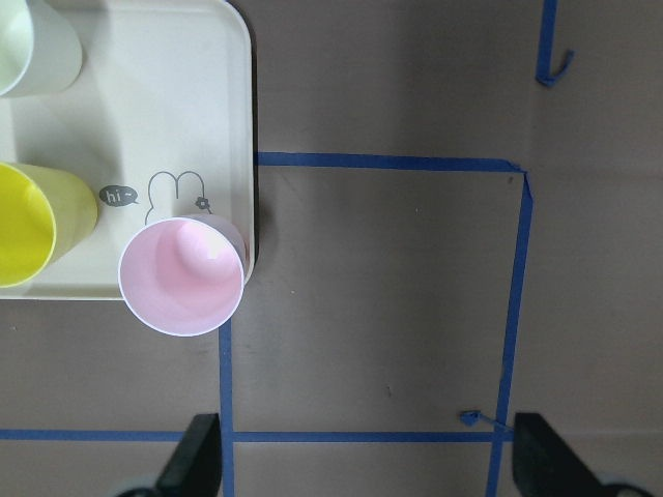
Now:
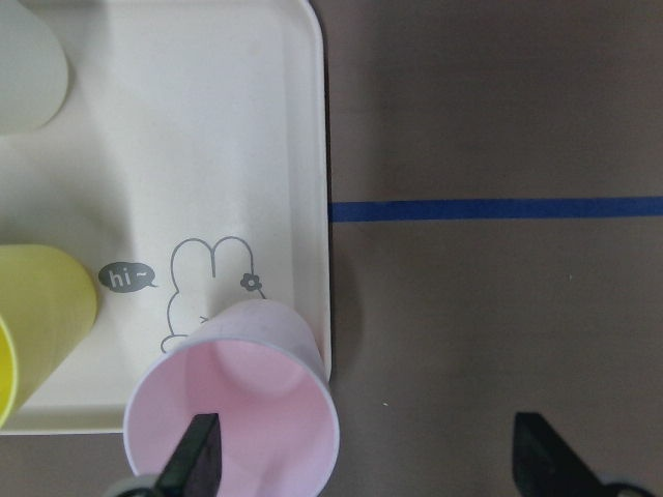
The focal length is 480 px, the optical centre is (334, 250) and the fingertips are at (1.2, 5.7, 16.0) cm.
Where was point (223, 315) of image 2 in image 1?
[181, 216]
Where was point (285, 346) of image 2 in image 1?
[221, 232]
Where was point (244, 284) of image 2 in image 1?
[198, 204]
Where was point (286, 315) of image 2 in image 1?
[225, 223]
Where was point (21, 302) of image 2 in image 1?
[54, 197]
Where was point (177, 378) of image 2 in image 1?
[150, 248]
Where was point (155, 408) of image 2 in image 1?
[136, 267]
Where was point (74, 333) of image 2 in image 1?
[83, 227]
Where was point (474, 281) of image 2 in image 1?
[353, 209]
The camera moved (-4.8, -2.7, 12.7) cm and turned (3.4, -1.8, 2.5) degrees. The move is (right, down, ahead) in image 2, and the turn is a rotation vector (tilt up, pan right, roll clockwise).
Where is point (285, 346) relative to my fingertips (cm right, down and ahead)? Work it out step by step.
Same point in image 1: (221, 232)
Lens distortion: small
With the camera's turn undone = (221, 232) rotated by (-3.4, 1.8, -2.5) degrees = (237, 265)
Disparity in y = 265 - 346 = -81 px
Pixels from centre = 265 - 250 = 15 px
Depth = (focal length * move down - pixels from centre * move ahead) / disparity = (480 * (-2.7) - 15 * 12.7) / (-81) = (-1296 - 190.5) / (-81) = -1486.5 / (-81) = 18.4 cm
Right of the camera = (x - centre x) * depth / focal length = (285 - 334) * 18.4 / 480 = -1.9 cm
Down from the camera = (y - centre y) * depth / focal length = (346 - 250) * 18.4 / 480 = 3.7 cm
Offset = (right, down, depth) - fingertips = (-1.9, 3.7, 18.4) - (1.2, 5.7, 16.0) = (-3.1, -2.0, 2.4) cm
Is that point where the fingertips would close? no
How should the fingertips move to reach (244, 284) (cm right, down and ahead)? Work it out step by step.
Same point in image 1: (198, 204)
Lens distortion: small
With the camera's turn undone = (198, 204) rotated by (-3.4, 1.8, -2.5) degrees = (213, 238)
Disparity in y = 238 - 284 = -46 px
Pixels from centre = 238 - 250 = -12 px
Depth = (focal length * move down - pixels from centre * move ahead) / disparity = (480 * (-2.7) - (-12) * 12.7) / (-46) = (-1296 - (-152.4)) / (-46) = -1143.6 / (-46) = 24.9 cm
Right of the camera = (x - centre x) * depth / focal length = (244 - 334) * 24.9 / 480 = -4.7 cm
Down from the camera = (y - centre y) * depth / focal length = (284 - 250) * 24.9 / 480 = 1.8 cm
Offset = (right, down, depth) - fingertips = (-4.7, 1.8, 24.9) - (1.2, 5.7, 16.0) = (-5.9, -3.9, 8.9) cm
Is that point where the fingertips would close? no
